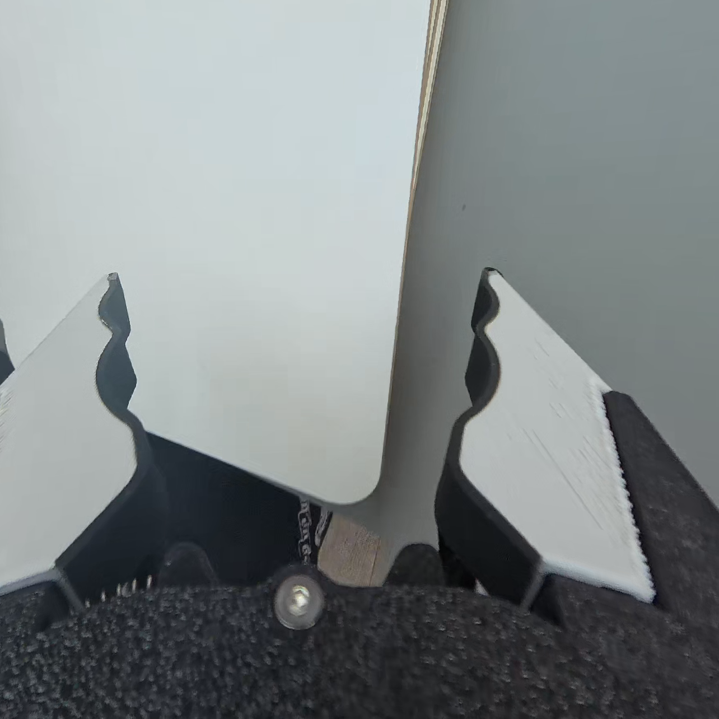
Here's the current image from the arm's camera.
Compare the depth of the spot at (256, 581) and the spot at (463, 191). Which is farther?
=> Probably the spot at (256, 581).
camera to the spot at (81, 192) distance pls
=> I'd say 18.2 cm.
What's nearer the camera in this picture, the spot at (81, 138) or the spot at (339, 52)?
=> the spot at (339, 52)
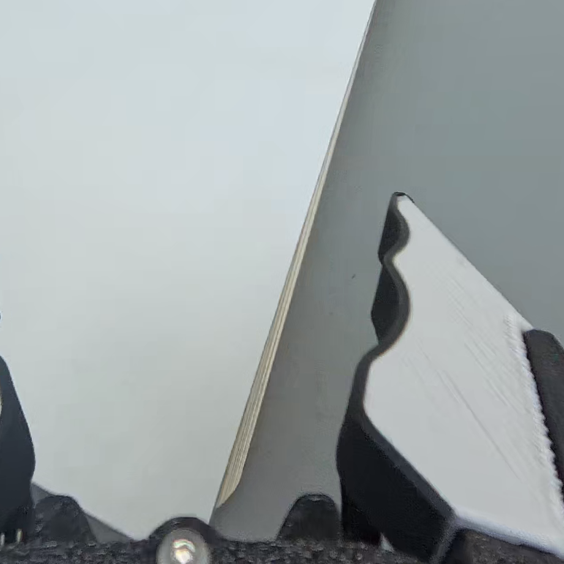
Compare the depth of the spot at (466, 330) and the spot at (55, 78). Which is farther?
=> Probably the spot at (55, 78).
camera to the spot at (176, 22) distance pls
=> I'd say 17.3 cm.
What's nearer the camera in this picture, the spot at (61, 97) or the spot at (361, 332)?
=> the spot at (61, 97)
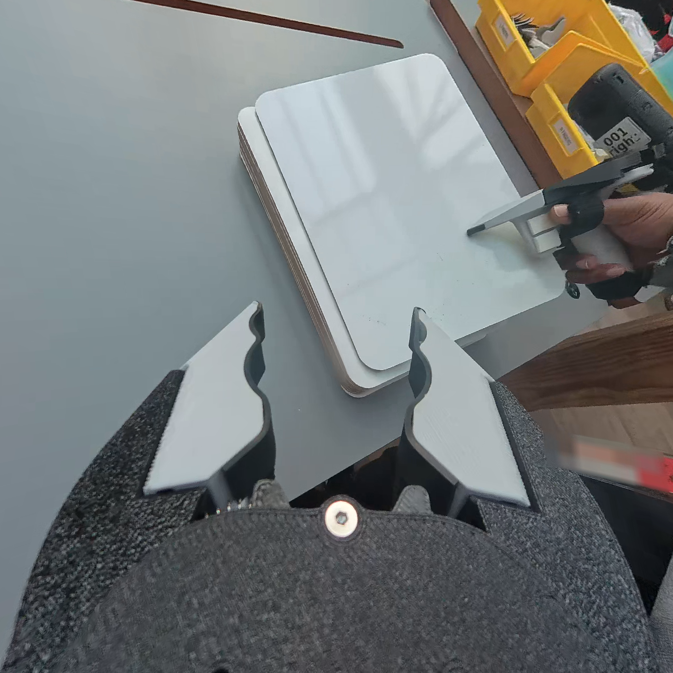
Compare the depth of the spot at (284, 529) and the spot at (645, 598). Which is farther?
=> Probably the spot at (645, 598).
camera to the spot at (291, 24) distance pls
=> I'd say 42.5 cm.
